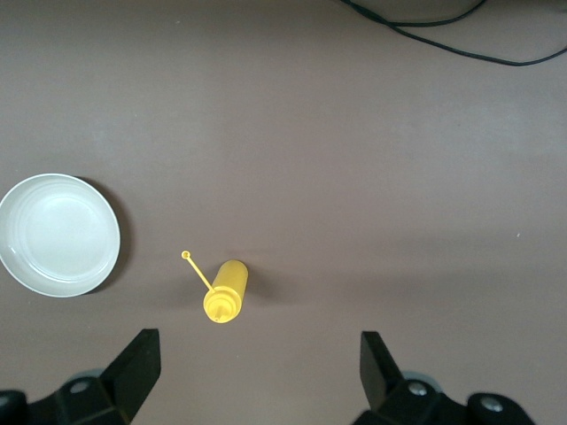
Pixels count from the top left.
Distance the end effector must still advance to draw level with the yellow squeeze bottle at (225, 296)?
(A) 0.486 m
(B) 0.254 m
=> B
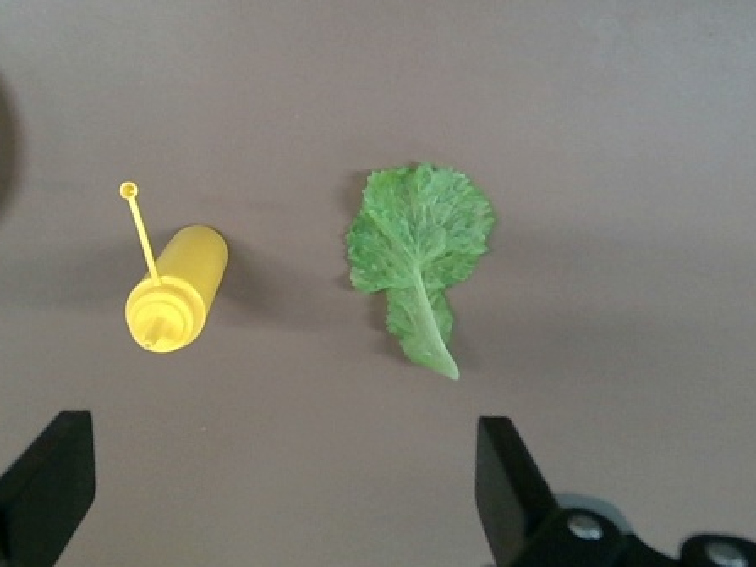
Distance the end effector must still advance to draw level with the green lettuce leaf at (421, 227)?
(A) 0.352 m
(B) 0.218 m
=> A
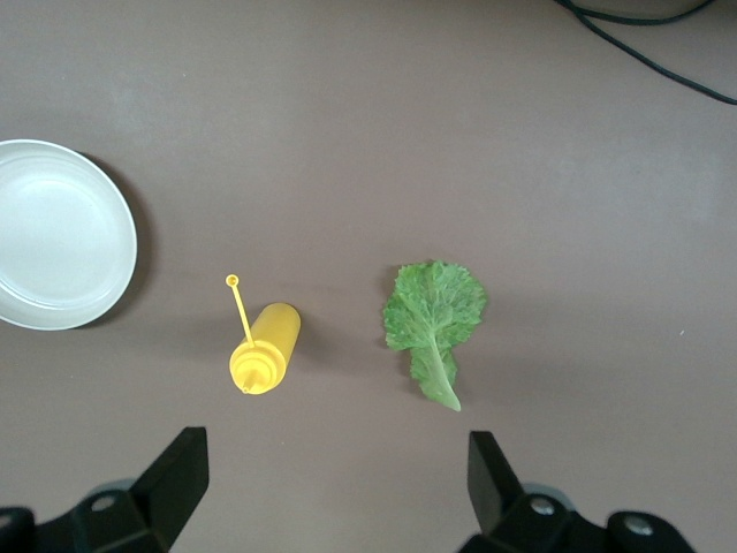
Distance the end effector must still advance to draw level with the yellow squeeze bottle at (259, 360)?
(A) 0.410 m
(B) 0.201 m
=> B
